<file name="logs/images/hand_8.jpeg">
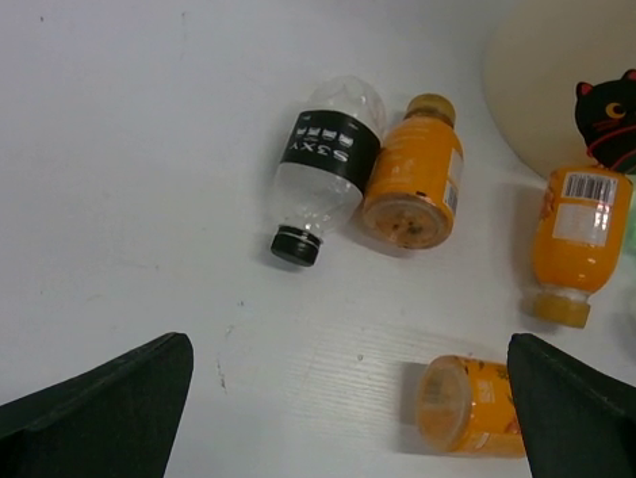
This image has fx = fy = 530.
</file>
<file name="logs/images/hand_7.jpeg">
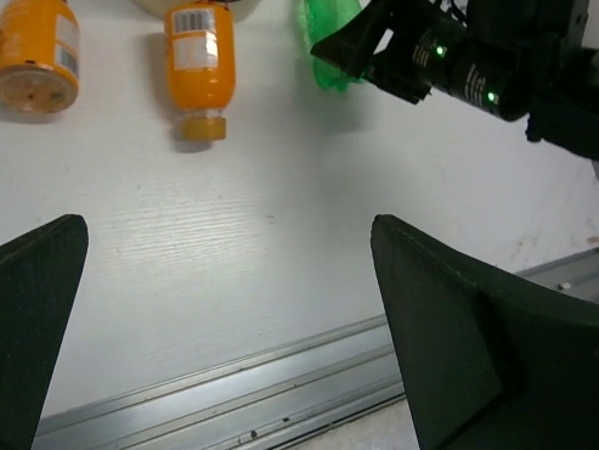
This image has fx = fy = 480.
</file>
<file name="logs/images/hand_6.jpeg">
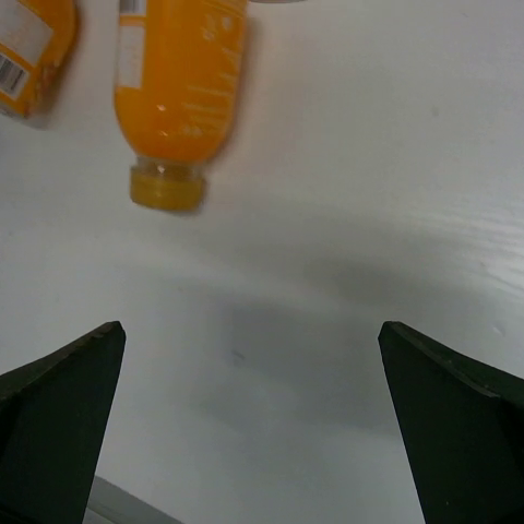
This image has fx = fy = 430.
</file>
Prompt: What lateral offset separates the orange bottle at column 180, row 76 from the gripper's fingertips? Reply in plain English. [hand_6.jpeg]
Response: To be in line with the orange bottle at column 180, row 76, the fingertips should slide 32 mm left.

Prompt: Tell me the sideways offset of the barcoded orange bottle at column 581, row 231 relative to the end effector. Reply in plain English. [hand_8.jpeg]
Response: Relative to the jaws, the side-to-side position of the barcoded orange bottle at column 581, row 231 is 159 mm right.

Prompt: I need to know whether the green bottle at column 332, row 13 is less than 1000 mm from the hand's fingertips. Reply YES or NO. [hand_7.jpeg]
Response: YES

